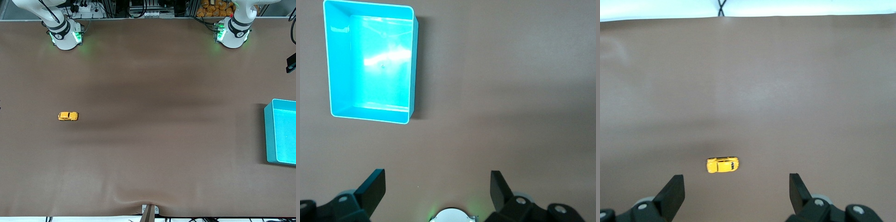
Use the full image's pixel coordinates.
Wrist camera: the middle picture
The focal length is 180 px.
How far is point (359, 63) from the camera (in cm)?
60.4
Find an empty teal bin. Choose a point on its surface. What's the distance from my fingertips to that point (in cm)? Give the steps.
Where the fingertips would meet: at (438, 180), depth ≈ 16.4 cm
Empty teal bin: at (379, 69), depth ≈ 60.6 cm
Ahead = object depth − fingertip depth = 60.6 − 16.4 = 44.2 cm
Right of the fingertips ≈ -22.8 cm
Down from the fingertips ≈ -21.1 cm
Total distance = √(ahead² + right² + down²) = √(44.2² + (-22.8)² + (-21.1)²) = 54.0 cm
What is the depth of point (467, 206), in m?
0.713
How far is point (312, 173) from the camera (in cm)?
70.8
